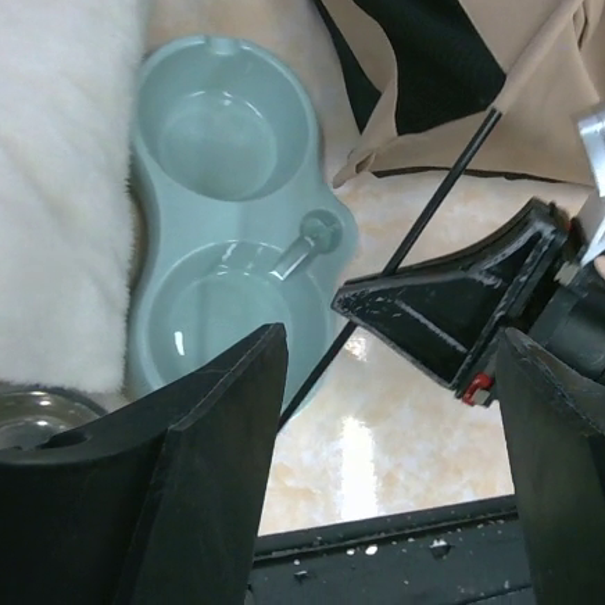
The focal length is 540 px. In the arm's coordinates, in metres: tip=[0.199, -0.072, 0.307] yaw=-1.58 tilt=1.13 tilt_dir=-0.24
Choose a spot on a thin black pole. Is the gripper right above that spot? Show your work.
Thin black pole: at (493, 115)
Going straight down, the gripper lands at: (220, 371)
Gap right in the picture ≈ 0.093 m
Gap up in the picture ≈ 0.123 m
Picture right, in the arm's axes = (cos(yaw), sin(yaw)) = (cos(-1.58), sin(-1.58)) = (-0.009, -1.000)
Picture up, in the arm's axes = (-sin(yaw), cos(yaw)) = (1.000, -0.009)
Move = gap right × picture right + gap up × picture up = 0.093 × (-0.009, -1.000) + 0.123 × (1.000, -0.009) = (0.122, -0.094) m
Goal = tip + move = (0.199, -0.072) + (0.122, -0.094) = (0.321, -0.166) m
Distance to move = √(0.122² + (-0.094)²) = 0.154 m
Lined up (within 0.02 m)? 0.154 ≥ 0.02, so no
